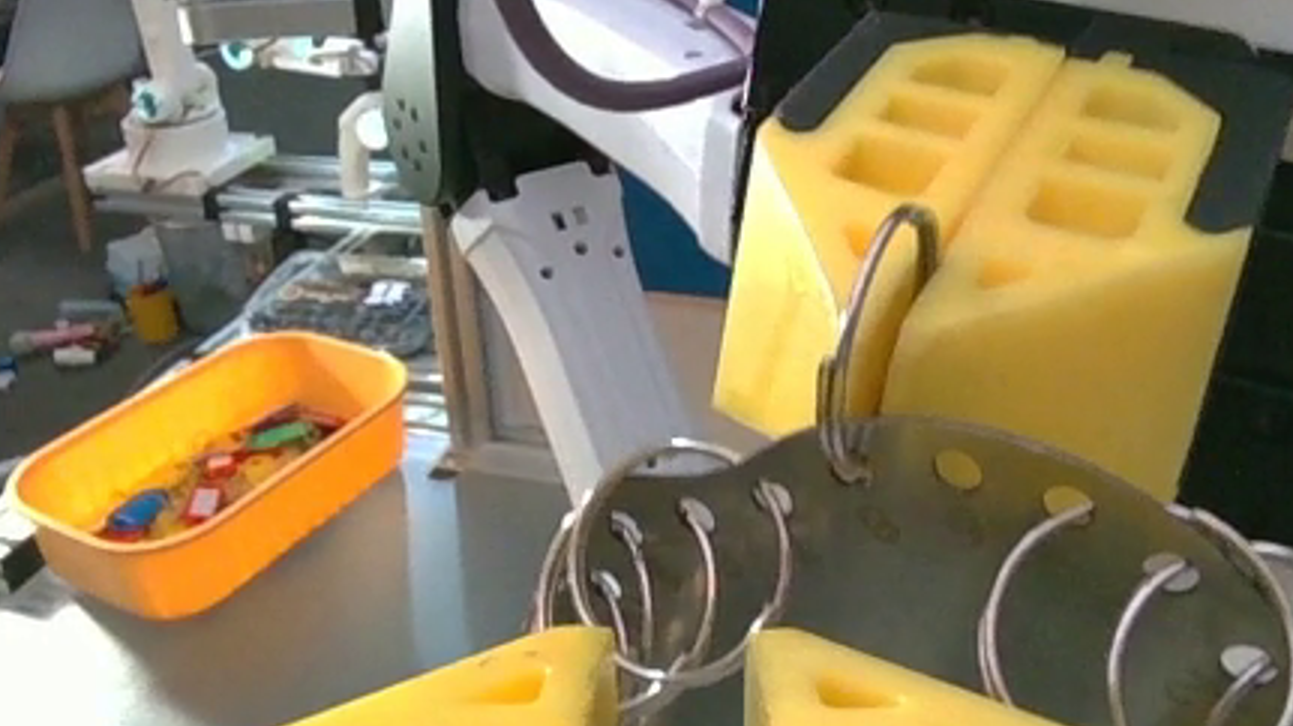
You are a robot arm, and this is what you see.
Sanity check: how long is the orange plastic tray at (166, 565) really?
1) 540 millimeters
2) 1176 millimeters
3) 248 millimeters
3

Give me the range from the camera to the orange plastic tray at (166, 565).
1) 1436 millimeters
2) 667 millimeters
2

